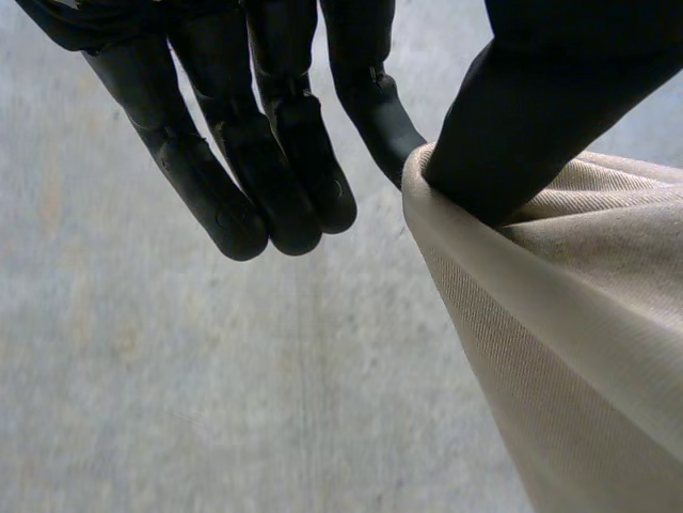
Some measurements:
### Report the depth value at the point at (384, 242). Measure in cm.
72.0cm from the camera.

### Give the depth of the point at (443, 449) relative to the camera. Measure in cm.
Somewhere near 68.0cm.

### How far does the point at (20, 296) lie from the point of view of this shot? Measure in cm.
Around 53.3cm.

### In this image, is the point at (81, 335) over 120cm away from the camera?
no

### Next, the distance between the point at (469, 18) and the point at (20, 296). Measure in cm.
approx 89.0cm

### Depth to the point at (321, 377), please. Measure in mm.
639mm or so.

